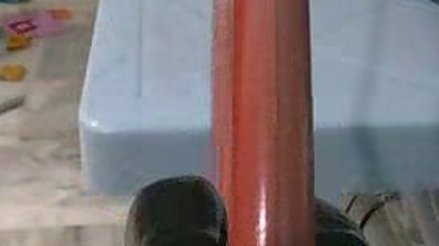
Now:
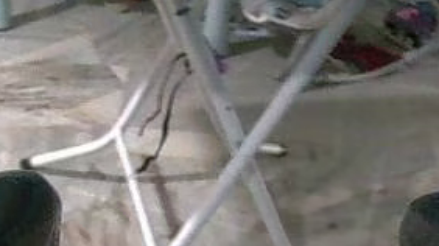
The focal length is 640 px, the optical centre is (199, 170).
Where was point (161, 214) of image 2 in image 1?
out of view
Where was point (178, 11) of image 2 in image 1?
hidden
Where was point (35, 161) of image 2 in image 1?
out of view
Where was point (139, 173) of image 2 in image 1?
out of view
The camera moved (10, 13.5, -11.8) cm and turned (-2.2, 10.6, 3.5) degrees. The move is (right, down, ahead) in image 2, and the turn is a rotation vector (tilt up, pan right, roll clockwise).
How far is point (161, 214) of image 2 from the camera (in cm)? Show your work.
Same point in image 1: out of view, so can't triangulate
Estimated depth ≈ 125.5 cm
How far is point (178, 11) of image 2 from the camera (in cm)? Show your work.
Same point in image 1: hidden, so can't triangulate
Estimated depth ≈ 78.6 cm
